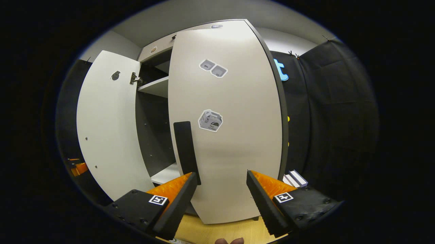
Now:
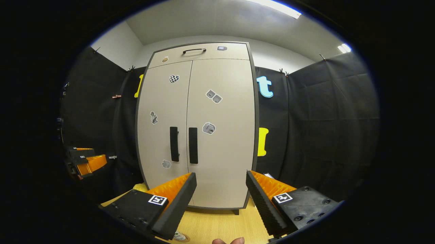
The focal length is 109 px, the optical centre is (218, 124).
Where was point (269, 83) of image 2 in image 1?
[281, 66]
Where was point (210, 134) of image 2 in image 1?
[215, 130]
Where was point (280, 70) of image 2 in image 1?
[290, 52]
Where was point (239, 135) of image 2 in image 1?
[266, 127]
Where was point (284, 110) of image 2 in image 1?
[302, 94]
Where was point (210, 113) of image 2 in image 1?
[210, 93]
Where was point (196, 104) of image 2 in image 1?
[186, 83]
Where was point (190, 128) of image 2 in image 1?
[177, 124]
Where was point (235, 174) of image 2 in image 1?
hidden
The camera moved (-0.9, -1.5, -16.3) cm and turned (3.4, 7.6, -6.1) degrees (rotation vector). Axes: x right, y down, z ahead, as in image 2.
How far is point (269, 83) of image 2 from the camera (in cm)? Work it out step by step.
Same point in image 1: (281, 66)
Lens distortion: too large to triangulate
Depth ≈ 114.0 cm
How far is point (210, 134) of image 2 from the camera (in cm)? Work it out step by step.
Same point in image 1: (215, 130)
Lens distortion: small
Without the rotation = (215, 130) rotated by (-3.4, -7.6, 6.1) degrees = (199, 135)
Disparity in x = 199 − 210 = -11 px
Pixels from centre = 199 − 218 = -19 px
Depth = (focal length × move right − pixels from centre × move ahead) / disparity = (109 × (-0.9) − (-19) × (-16.3)) / (-11) = (-98.1 − 309.7) / (-11) = -407.8 / (-11) = 37.1 cm
